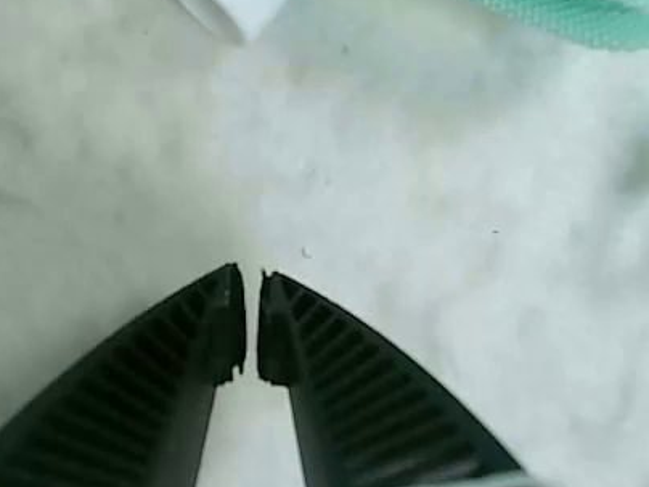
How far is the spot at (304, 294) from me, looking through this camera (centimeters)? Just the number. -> 12.7
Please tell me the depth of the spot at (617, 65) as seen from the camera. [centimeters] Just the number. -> 15.6
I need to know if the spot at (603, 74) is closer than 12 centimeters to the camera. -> no
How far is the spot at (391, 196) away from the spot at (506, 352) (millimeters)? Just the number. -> 40
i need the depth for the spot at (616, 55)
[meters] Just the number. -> 0.157
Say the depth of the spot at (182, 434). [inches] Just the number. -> 4.0
